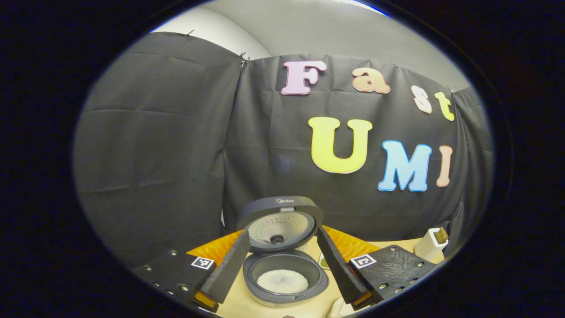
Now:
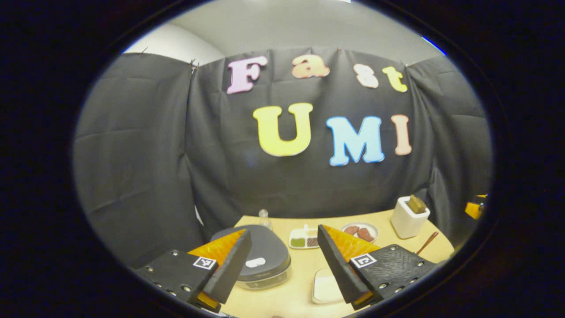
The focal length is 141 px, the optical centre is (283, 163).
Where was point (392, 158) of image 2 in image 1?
[432, 189]
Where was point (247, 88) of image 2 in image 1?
[304, 91]
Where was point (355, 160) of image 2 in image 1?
[402, 187]
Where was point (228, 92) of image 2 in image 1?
[283, 92]
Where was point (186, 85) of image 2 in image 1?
[235, 77]
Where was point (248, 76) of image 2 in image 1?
[305, 79]
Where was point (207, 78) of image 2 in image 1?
[259, 74]
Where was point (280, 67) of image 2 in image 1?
[339, 76]
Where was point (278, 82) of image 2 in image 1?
[338, 92]
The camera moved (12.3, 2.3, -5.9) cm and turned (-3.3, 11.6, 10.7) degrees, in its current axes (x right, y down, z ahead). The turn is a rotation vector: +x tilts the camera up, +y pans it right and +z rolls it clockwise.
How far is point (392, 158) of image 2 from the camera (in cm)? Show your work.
Same point in image 1: (432, 189)
Lens distortion: too large to triangulate
Estimated depth ~ 73.9 cm
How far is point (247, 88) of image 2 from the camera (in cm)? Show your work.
Same point in image 1: (304, 91)
Lens distortion: too large to triangulate
Estimated depth ~ 81.6 cm
